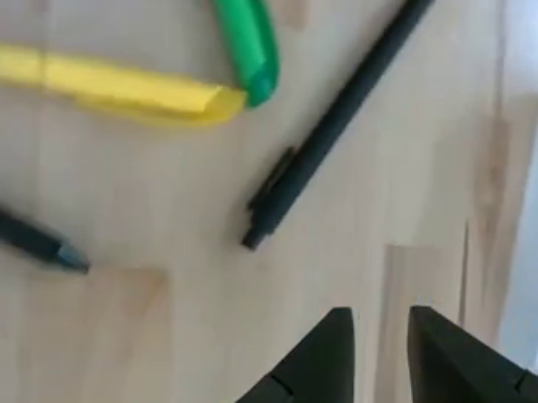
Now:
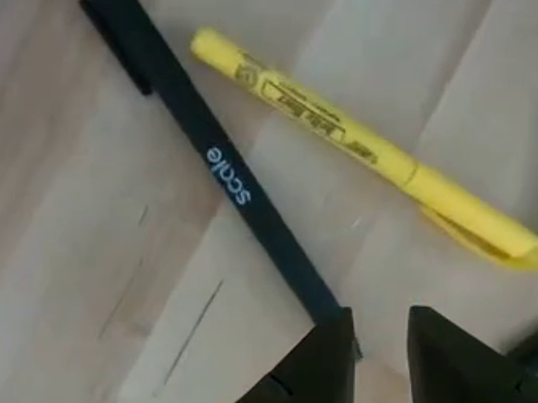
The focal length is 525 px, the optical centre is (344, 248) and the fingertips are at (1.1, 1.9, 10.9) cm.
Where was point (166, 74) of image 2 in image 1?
out of view
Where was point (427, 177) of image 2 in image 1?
[67, 68]
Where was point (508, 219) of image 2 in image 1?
[177, 78]
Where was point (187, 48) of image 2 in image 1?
out of view
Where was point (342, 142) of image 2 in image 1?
out of view
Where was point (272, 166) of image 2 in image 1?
out of view
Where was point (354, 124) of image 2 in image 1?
out of view
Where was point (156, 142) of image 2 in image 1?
out of view
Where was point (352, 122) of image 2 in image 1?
out of view
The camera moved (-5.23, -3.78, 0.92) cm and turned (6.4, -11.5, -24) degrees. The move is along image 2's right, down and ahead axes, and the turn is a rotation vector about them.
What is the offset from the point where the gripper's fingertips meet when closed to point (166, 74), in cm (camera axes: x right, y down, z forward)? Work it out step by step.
In image 1: out of view, so can't triangulate
Depth by eye ~ 14.4 cm
Right of the camera = (x - centre x) * depth / focal length = (166 - 344) * 14.4 / 525 = -4.9 cm
Down from the camera = (y - centre y) * depth / focal length = (74 - 248) * 14.4 / 525 = -4.8 cm
Offset = (right, down, depth) - fingertips = (-4.9, -4.8, 14.4) - (1.1, 1.9, 10.9) = (-6.0, -6.7, 3.5) cm
If I closed now, would that point be between the fingertips? no
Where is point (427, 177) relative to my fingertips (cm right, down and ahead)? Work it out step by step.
In image 1: (67, 68)
Lens distortion: small
Without the rotation = (67, 68) rotated by (-6.4, 11.5, 24) degrees = (269, 73)
Disparity in x = 269 - 427 = -158 px
Pixels from centre = 269 - 344 = -75 px
Depth = (focal length * move right - pixels from centre * move ahead) / disparity = (525 * (-5.23) - (-75) * 0.92) / (-158) = (-2745.75 - (-69)) / (-158) = -2676.75 / (-158) = 16.9 cm
Right of the camera = (x - centre x) * depth / focal length = (427 - 344) * 16.9 / 525 = 2.7 cm
Down from the camera = (y - centre y) * depth / focal length = (177 - 248) * 16.9 / 525 = -2.3 cm
Offset = (right, down, depth) - fingertips = (2.7, -2.3, 16.9) - (1.1, 1.9, 10.9) = (1.6, -4.2, 6.0) cm
If I closed now, would that point be between the fingertips? no
